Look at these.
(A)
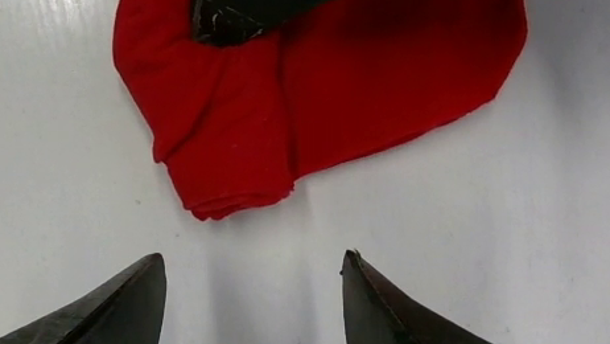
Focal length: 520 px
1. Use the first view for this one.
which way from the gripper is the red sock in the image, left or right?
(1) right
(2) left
(1)
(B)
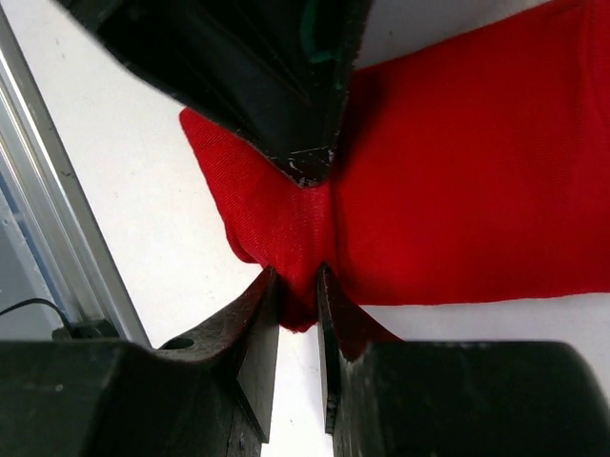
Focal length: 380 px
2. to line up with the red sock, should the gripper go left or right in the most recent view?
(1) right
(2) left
(1)
